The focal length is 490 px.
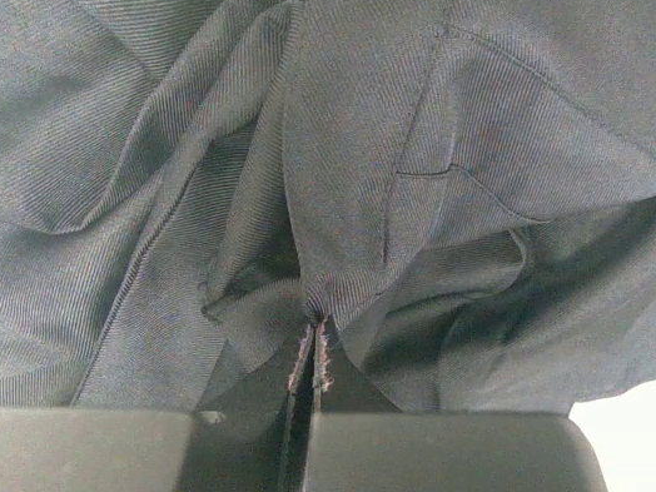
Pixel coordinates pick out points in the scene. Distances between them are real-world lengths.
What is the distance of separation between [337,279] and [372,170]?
34 mm

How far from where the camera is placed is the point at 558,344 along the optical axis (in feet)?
0.696

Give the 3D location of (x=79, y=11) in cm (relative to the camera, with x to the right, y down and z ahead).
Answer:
(-6.7, -6.3, 13.5)

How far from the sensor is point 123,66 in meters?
0.145

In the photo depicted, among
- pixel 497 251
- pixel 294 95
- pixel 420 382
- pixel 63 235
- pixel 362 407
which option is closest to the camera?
pixel 362 407

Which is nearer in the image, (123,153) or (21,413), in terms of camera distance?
(21,413)

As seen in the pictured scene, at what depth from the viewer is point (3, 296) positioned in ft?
0.524

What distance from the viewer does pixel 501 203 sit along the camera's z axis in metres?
0.168

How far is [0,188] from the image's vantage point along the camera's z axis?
0.467 ft

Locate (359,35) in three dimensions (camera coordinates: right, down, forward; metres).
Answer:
(0.008, -0.053, 0.126)

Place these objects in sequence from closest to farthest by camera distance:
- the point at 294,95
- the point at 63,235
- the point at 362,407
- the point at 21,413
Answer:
the point at 21,413, the point at 362,407, the point at 294,95, the point at 63,235

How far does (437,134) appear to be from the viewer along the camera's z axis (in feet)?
0.455

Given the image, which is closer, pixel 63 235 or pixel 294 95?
pixel 294 95

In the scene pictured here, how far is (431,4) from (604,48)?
5.6cm

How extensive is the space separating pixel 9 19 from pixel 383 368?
180mm

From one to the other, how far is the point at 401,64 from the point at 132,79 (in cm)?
7.8

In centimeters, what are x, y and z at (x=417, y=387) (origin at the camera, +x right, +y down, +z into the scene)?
(4.1, 6.5, 22.2)

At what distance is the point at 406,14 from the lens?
0.125 m

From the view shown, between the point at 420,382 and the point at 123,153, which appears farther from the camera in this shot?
the point at 420,382

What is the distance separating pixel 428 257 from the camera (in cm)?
19.0

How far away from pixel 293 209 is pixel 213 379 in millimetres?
85

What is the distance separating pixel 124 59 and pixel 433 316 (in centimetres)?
14.8

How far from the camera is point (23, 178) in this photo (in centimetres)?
14.4
